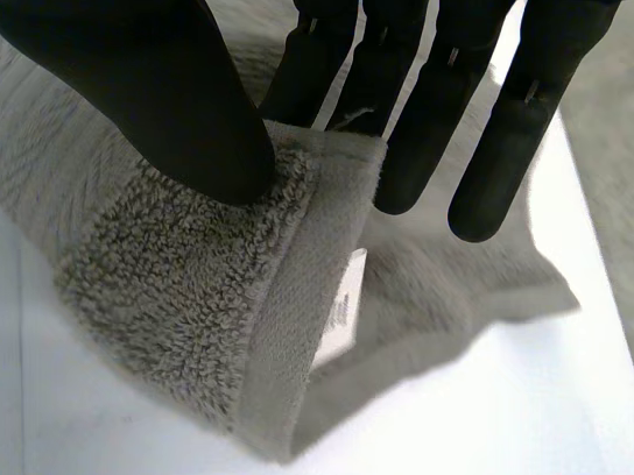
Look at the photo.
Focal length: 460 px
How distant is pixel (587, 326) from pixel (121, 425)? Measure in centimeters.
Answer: approximately 43.8 centimeters
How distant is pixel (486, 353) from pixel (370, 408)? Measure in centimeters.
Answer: approximately 12.5 centimeters
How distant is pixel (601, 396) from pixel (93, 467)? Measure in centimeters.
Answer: approximately 45.5 centimeters
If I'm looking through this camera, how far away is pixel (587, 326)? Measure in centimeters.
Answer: approximately 46.3 centimeters
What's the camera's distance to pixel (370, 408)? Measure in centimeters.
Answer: approximately 33.6 centimeters
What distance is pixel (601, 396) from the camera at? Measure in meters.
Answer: approximately 0.452 meters
